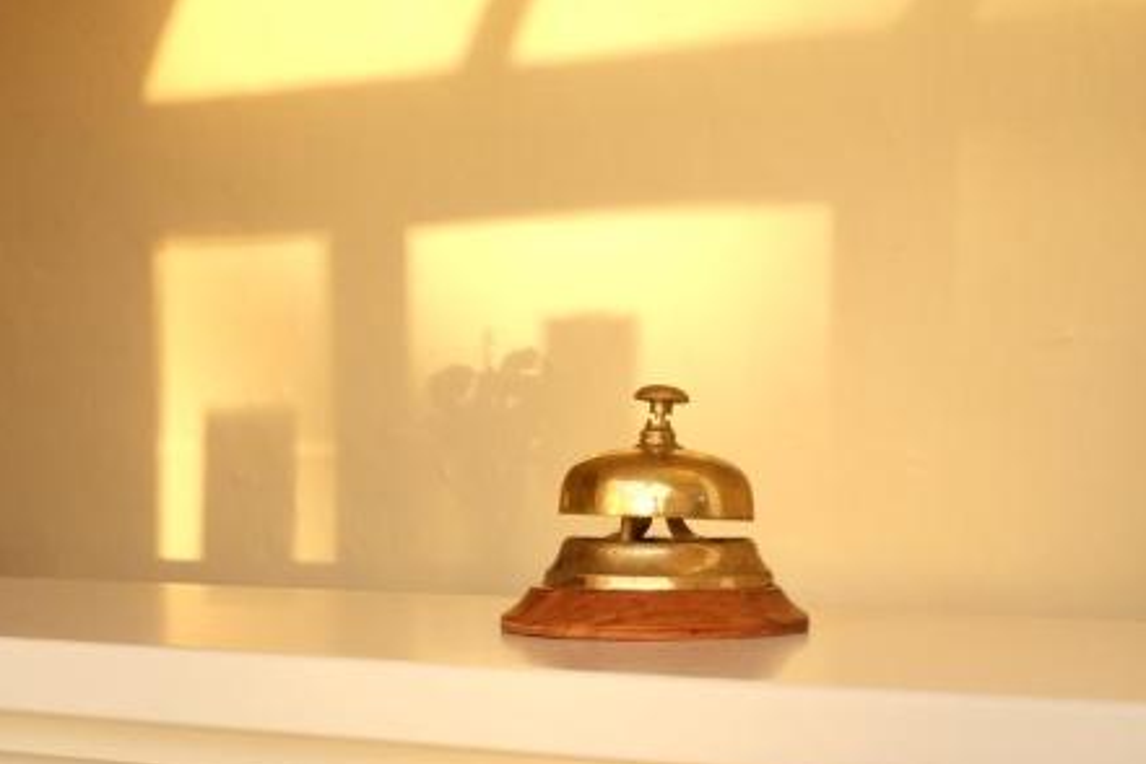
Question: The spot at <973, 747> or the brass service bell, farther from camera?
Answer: the brass service bell

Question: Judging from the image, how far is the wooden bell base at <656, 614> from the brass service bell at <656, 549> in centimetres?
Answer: 2.7 centimeters

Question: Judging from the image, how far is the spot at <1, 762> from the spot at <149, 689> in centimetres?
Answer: 10.7 centimeters

